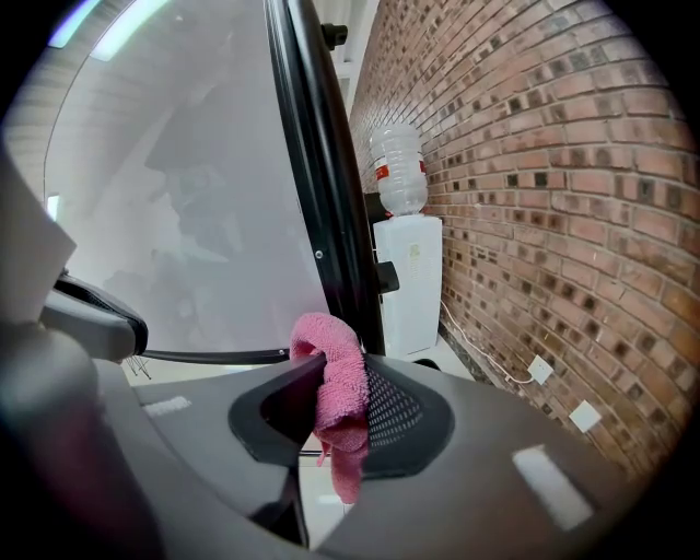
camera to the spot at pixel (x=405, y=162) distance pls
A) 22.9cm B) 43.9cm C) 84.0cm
C
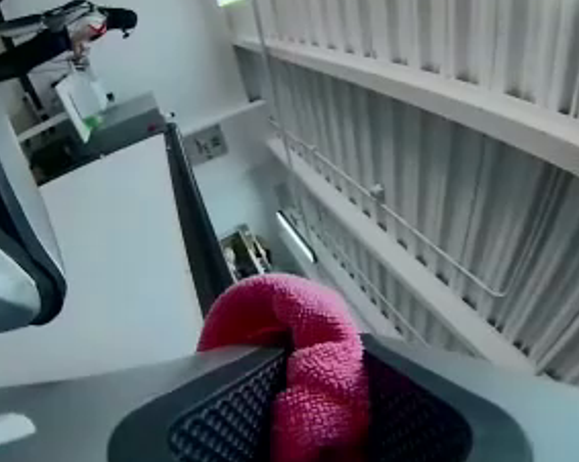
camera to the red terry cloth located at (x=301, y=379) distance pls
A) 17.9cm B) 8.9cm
B
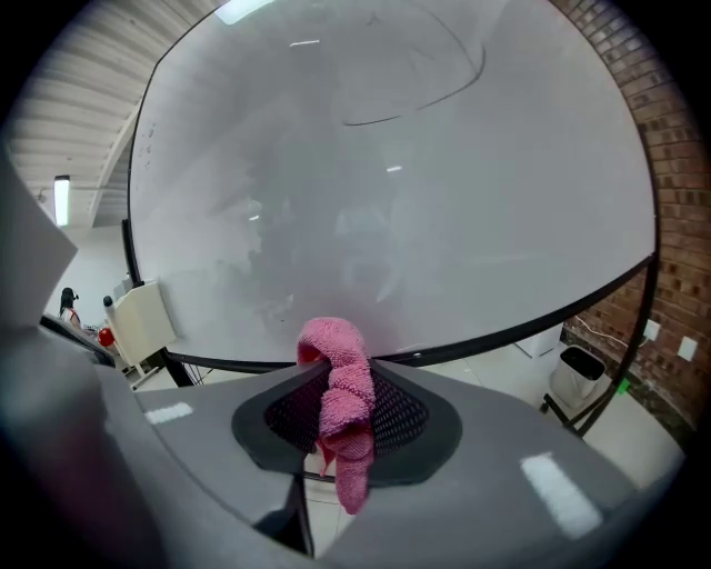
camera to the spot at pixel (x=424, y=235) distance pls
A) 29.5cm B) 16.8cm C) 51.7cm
A
